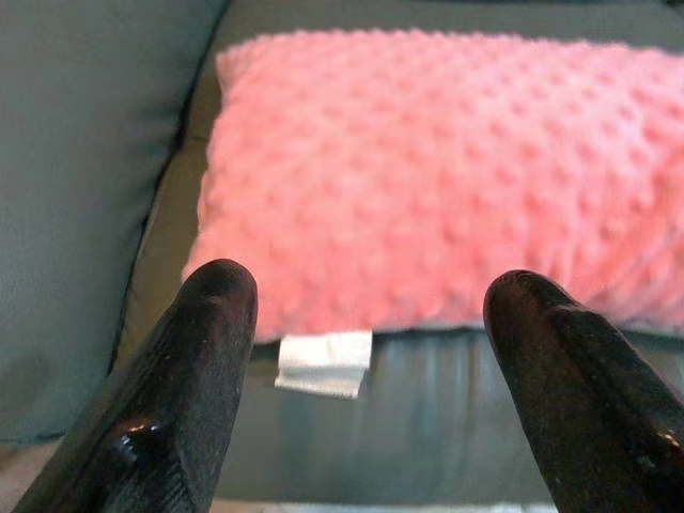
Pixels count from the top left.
The small white tag near (324,362) appears at a camera distance of 21.5 cm.
The scene depth at the surface at (270,451) is 27.2 cm.
The surface at (434,252) appears at a camera distance of 20.6 cm.
The distance from the camera to the surface at (113,302) exceeds that to the surface at (39,350) by 4.4 cm.
The camera is separated from the surface at (621,168) by 21.8 cm.
Looking through the camera, the surface at (320,151) is about 22.3 cm away.
